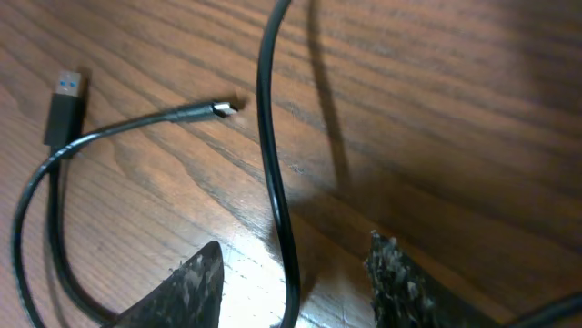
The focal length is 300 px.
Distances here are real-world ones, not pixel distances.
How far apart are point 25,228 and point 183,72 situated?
129 mm

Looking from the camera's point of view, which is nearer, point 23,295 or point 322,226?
point 322,226

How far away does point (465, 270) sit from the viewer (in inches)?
3.80

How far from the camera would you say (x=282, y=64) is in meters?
0.122

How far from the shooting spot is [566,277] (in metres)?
0.088

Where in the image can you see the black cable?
(278, 210)

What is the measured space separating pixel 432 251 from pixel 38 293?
0.195 m

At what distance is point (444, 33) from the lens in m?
0.103

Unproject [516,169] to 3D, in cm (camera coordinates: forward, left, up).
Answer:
(9.4, -7.3, -0.2)

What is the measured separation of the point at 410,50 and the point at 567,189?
66mm

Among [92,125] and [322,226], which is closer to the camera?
[322,226]

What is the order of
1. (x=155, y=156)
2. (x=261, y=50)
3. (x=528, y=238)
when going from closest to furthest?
1. (x=528, y=238)
2. (x=261, y=50)
3. (x=155, y=156)

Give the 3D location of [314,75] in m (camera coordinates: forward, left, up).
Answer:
(0.117, -0.010, 0.035)

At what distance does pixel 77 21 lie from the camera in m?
0.162

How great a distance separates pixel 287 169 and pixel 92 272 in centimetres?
11.4

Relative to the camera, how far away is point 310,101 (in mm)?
117

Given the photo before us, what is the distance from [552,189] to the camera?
0.091 m

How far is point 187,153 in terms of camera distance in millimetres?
133
